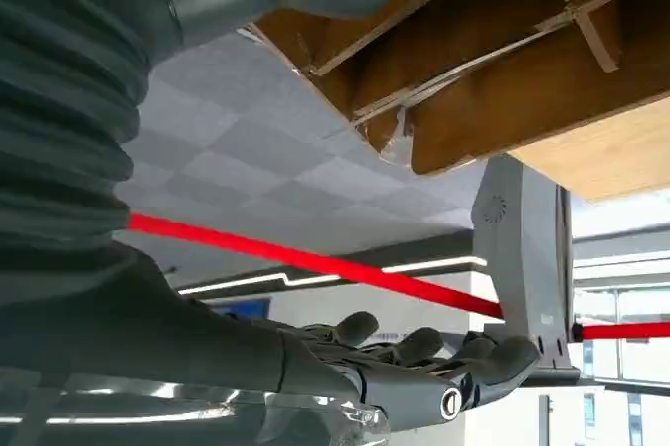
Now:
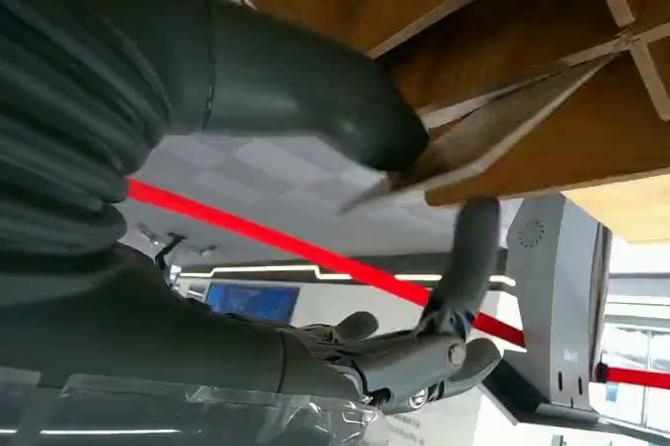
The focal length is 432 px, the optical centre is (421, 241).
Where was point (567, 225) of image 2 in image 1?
[527, 195]
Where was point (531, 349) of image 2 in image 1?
[509, 318]
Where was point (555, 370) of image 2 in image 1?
[534, 335]
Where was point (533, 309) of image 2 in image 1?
[506, 281]
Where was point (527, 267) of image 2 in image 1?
[495, 242]
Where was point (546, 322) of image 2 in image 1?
[520, 291]
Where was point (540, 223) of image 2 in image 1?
[501, 197]
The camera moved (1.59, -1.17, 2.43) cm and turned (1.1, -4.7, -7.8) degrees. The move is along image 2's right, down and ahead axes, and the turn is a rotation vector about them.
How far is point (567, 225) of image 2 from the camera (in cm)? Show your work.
Same point in image 1: (527, 195)
Lens distortion: small
Corrected for the turn = (527, 195) rotated by (-1.1, 4.7, 7.8) degrees = (570, 220)
Disparity in y = 220 - 225 = -5 px, too small to triangulate
Depth ~ 131.2 cm
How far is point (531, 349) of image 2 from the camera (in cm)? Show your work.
Same point in image 1: (509, 318)
Lens distortion: small
Corrected for the turn = (509, 318) rotated by (-1.1, 4.7, 7.8) degrees = (535, 342)
Disparity in y = 342 - 349 = -7 px, too small to triangulate
Depth ~ 120.5 cm
